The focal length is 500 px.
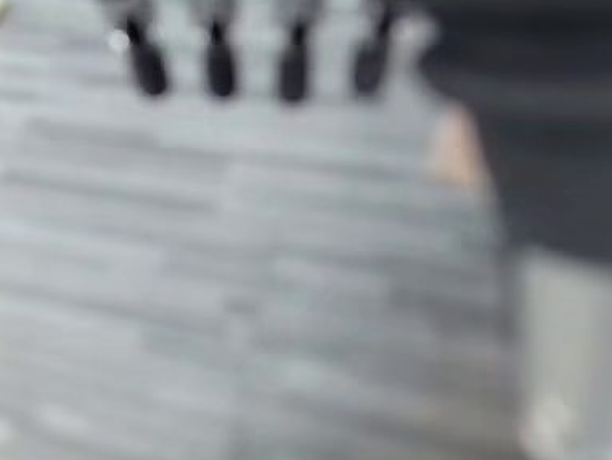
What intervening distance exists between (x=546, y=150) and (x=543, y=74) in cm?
1.6

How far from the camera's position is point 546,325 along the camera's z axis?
0.440 feet

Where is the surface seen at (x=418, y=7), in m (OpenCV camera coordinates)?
(0.017, -0.035, 0.083)

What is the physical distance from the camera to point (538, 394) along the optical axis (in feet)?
0.502

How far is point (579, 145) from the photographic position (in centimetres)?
9.8

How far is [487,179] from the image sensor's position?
118mm

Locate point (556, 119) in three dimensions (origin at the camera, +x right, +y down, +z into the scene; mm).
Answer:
(44, -19, 95)

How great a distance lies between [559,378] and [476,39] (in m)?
0.098

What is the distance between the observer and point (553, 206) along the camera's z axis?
0.110 metres

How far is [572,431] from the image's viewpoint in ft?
0.510

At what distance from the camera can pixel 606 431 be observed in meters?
0.150

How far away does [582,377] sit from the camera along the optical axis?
0.459 feet

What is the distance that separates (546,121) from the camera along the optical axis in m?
0.096

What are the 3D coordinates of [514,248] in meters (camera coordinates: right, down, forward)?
(0.050, 0.005, 0.126)
